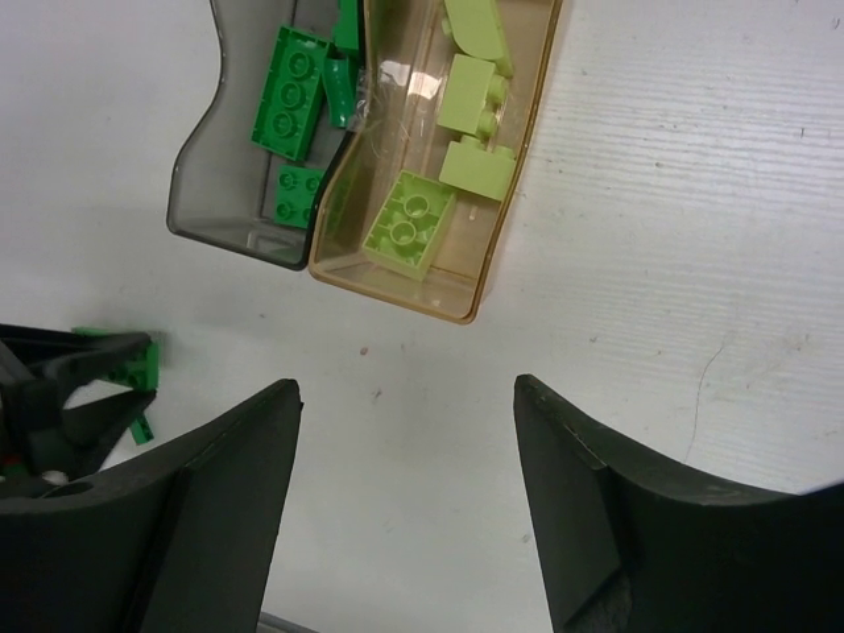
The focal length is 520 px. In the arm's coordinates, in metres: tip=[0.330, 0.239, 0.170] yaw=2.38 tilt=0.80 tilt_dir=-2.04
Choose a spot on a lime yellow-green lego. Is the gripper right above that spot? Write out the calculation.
Lime yellow-green lego: pixel (476, 170)
Spot straight below the gripper: (491, 326)
Offset right in the image ≈ -0.001 m
Offset up in the image ≈ 0.076 m
Image right, in the arm's axes = (cos(yaw), sin(yaw)) = (cos(2.38), sin(2.38)) = (-0.724, 0.690)
Image up, in the arm's axes = (-sin(yaw), cos(yaw)) = (-0.690, -0.724)
Move = offset right × image right + offset up × image up = -0.001 × (-0.724, 0.690) + 0.076 × (-0.690, -0.724) = (-0.052, -0.056) m
New position = tip + move = (0.330, 0.239) + (-0.052, -0.056) = (0.278, 0.183) m
Length of the move = √((-0.052)² + (-0.056)²) = 0.076 m
Lined up (within 0.02 m)? 0.076 ≥ 0.02, so no
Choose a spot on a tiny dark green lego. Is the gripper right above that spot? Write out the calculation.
Tiny dark green lego: pixel (297, 190)
Spot straight below the gripper: (491, 326)
Offset right in the image ≈ -0.100 m
Offset up in the image ≈ 0.075 m
Image right, in the arm's axes = (cos(yaw), sin(yaw)) = (cos(2.38), sin(2.38)) = (-0.724, 0.690)
Image up, in the arm's axes = (-sin(yaw), cos(yaw)) = (-0.690, -0.724)
Move = offset right × image right + offset up × image up = -0.100 × (-0.724, 0.690) + 0.075 × (-0.690, -0.724) = (0.021, -0.123) m
New position = tip + move = (0.330, 0.239) + (0.021, -0.123) = (0.351, 0.116) m
Length of the move = √(0.021² + (-0.123)²) = 0.125 m
Lined up (within 0.02 m)? 0.125 ≥ 0.02, so no
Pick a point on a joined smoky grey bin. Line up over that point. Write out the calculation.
Joined smoky grey bin: pixel (220, 205)
Spot straight below the gripper: (491, 326)
Offset right in the image ≈ -0.143 m
Offset up in the image ≈ 0.068 m
Image right, in the arm's axes = (cos(yaw), sin(yaw)) = (cos(2.38), sin(2.38)) = (-0.724, 0.690)
Image up, in the arm's axes = (-sin(yaw), cos(yaw)) = (-0.690, -0.724)
Move = offset right × image right + offset up × image up = -0.143 × (-0.724, 0.690) + 0.068 × (-0.690, -0.724) = (0.057, -0.148) m
New position = tip + move = (0.330, 0.239) + (0.057, -0.148) = (0.387, 0.091) m
Length of the move = √(0.057² + (-0.148)²) = 0.159 m
Already lined up (within 0.02 m)? 0.159 ≥ 0.02, so no
